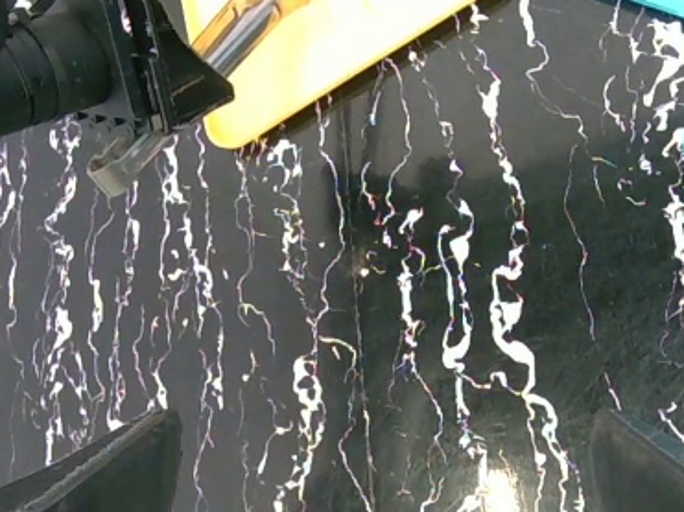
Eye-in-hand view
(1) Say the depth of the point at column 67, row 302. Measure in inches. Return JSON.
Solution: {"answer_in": 29.5}
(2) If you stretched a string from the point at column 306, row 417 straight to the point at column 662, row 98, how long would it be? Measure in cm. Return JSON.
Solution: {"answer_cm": 33.5}
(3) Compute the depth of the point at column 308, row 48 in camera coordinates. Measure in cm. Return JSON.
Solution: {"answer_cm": 63.7}
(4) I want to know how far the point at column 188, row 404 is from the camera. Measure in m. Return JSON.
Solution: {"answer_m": 0.622}
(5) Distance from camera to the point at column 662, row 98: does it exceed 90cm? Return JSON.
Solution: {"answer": false}
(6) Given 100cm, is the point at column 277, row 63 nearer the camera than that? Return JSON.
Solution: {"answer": true}
